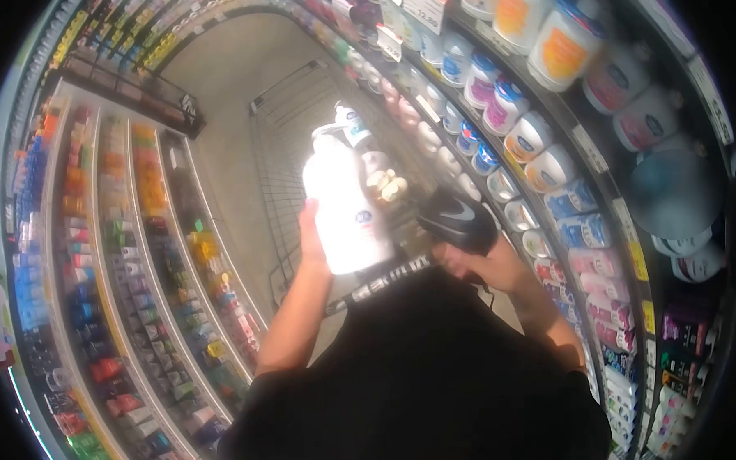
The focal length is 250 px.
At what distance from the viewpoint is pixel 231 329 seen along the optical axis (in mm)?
1221

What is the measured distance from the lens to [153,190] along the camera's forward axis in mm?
1098

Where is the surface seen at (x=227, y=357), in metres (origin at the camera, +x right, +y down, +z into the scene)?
(-0.703, 0.646, 1.015)

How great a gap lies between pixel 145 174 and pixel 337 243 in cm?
154.5

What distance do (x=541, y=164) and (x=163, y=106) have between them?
228.7 cm

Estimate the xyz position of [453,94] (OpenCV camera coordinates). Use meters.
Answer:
(0.258, -0.405, 0.648)

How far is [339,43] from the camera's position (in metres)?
1.180

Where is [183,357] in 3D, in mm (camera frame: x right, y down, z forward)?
(-788, 548, 764)

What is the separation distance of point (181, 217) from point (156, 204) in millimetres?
204

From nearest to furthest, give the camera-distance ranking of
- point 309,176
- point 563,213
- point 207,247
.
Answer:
point 309,176 < point 563,213 < point 207,247

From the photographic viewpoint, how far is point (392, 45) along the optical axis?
699 millimetres

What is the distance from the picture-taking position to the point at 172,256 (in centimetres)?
103.1

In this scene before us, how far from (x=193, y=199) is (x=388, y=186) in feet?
4.471

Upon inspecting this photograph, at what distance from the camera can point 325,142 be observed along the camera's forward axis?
1.177ft

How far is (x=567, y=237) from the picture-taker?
0.520 meters

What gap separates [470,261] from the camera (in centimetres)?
30.8

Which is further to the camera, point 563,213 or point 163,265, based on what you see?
point 163,265

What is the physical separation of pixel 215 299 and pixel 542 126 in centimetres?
160.1

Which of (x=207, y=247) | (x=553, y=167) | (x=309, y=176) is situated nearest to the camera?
(x=309, y=176)

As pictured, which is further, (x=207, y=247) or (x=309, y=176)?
(x=207, y=247)

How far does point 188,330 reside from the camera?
913 mm

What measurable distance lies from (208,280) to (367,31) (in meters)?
1.523
